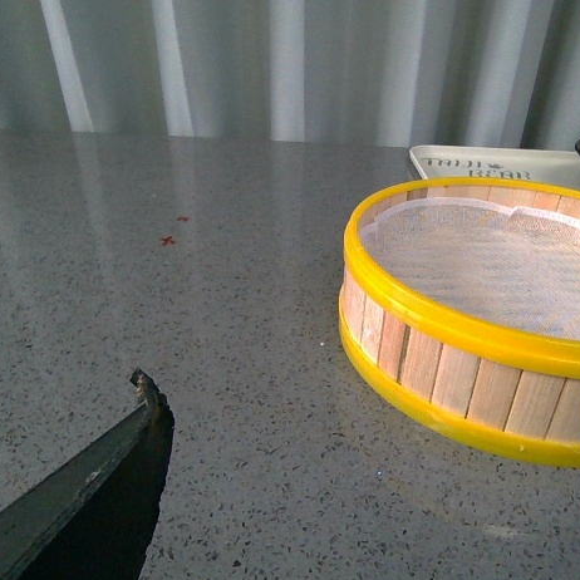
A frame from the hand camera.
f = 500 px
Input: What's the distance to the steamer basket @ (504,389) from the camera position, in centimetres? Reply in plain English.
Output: Looking through the camera, the steamer basket is about 21.9 centimetres away.
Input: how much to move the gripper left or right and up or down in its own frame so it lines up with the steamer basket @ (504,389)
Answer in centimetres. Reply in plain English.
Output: The alignment correction needed for the steamer basket @ (504,389) in the gripper frame is 6.7 centimetres right and 7.1 centimetres down.
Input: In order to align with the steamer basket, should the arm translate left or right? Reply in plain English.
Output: With the gripper as reference, the steamer basket sits to the right.
